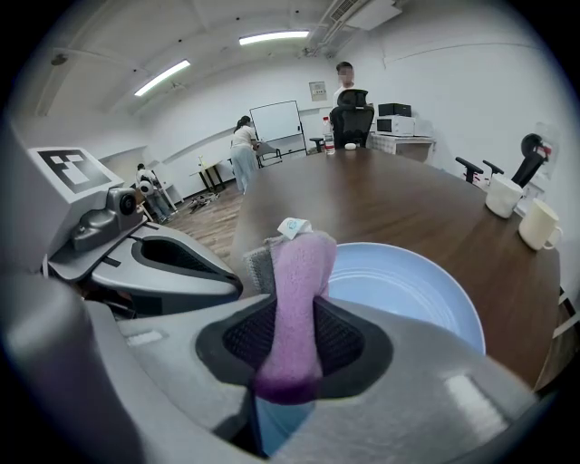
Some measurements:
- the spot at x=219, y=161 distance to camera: 340.9 cm
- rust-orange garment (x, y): no rust-orange garment in view
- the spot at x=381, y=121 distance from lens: 142.5 cm
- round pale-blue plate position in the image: x=409, y=291
